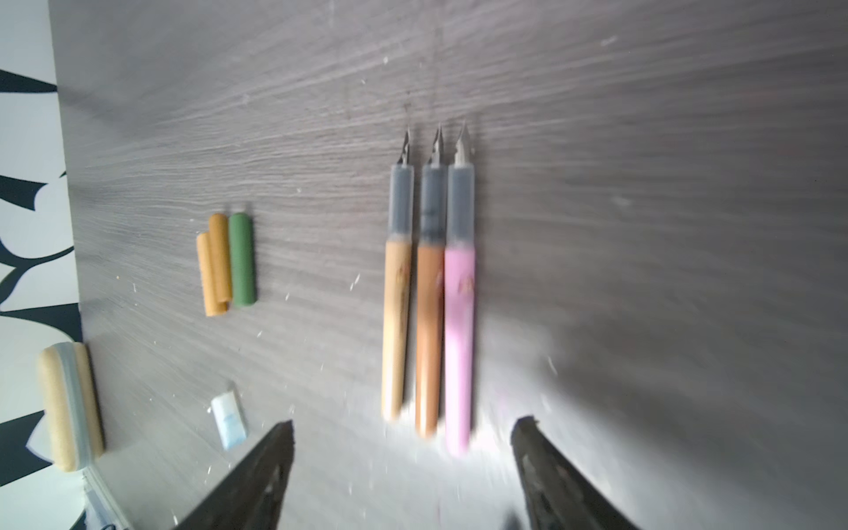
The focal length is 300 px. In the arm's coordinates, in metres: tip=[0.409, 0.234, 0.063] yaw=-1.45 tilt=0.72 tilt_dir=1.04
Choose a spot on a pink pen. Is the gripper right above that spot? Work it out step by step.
Pink pen: at (460, 172)
Going straight down, the gripper lands at: (451, 392)
Gap right in the image ≈ 0.004 m
Gap up in the image ≈ 0.084 m
Image right, in the arm's axes = (cos(yaw), sin(yaw)) = (cos(-1.45), sin(-1.45)) = (0.121, -0.993)
Image up, in the arm's axes = (-sin(yaw), cos(yaw)) = (0.993, 0.121)
Move = gap right × image right + gap up × image up = 0.004 × (0.121, -0.993) + 0.084 × (0.993, 0.121) = (0.084, 0.006) m
Target = tip + move = (0.409, 0.234) + (0.084, 0.006) = (0.493, 0.240) m
Length of the move = √(0.084² + 0.006²) = 0.084 m
Lined up (within 0.02 m)? 0.084 ≥ 0.02, so no
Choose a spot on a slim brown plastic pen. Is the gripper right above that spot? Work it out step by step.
Slim brown plastic pen: at (434, 175)
Going straight down, the gripper lands at: (451, 392)
Gap right in the image ≈ -0.006 m
Gap up in the image ≈ 0.083 m
Image right, in the arm's axes = (cos(yaw), sin(yaw)) = (cos(-1.45), sin(-1.45)) = (0.121, -0.993)
Image up, in the arm's axes = (-sin(yaw), cos(yaw)) = (0.993, 0.121)
Move = gap right × image right + gap up × image up = -0.006 × (0.121, -0.993) + 0.083 × (0.993, 0.121) = (0.082, 0.016) m
Target = tip + move = (0.409, 0.234) + (0.082, 0.016) = (0.491, 0.250) m
Length of the move = √(0.082² + 0.016²) = 0.084 m
Lined up (within 0.02 m)? 0.084 ≥ 0.02, so no
